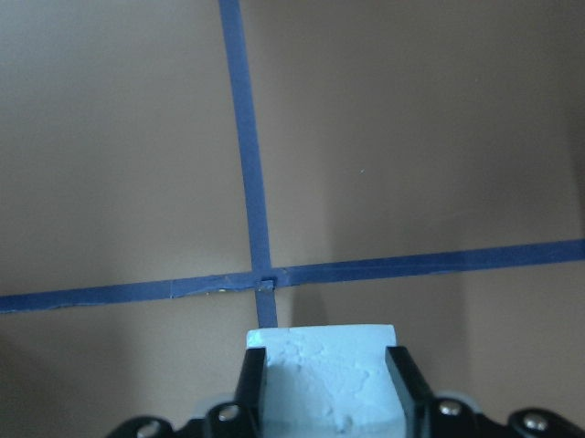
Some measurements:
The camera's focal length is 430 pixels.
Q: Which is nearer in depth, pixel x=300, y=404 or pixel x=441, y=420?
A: Pixel x=441, y=420.
